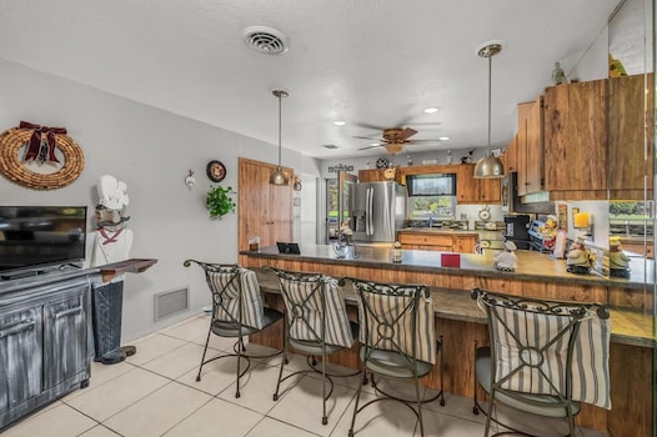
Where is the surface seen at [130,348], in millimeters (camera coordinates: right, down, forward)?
(-1967, 1313, 3115)

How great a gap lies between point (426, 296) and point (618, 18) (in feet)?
6.50

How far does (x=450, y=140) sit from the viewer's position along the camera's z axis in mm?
4657

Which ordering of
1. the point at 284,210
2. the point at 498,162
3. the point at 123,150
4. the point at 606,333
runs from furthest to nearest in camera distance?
the point at 284,210 → the point at 123,150 → the point at 498,162 → the point at 606,333

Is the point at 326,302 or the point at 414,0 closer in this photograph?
the point at 414,0

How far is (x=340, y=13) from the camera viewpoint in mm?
1684

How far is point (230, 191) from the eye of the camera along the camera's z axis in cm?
451

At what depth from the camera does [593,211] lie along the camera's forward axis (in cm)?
201

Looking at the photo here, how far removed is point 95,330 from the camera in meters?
2.92

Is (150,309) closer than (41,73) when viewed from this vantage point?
No

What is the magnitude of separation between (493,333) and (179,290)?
373cm

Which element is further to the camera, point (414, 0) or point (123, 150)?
point (123, 150)

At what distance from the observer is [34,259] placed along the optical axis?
245cm

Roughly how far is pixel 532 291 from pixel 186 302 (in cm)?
397

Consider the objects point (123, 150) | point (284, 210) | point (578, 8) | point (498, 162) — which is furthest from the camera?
point (284, 210)

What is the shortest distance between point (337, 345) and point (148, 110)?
11.1 ft

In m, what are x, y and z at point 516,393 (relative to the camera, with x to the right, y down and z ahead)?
(1.00, 0.93, 1.43)

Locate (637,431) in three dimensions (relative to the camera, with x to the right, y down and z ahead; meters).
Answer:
(1.81, 1.24, 1.51)

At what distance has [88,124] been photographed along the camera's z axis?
304 cm

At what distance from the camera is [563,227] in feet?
8.14

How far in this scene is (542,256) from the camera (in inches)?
98.5

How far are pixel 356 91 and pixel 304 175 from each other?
3745 mm

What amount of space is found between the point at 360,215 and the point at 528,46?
3.83 m
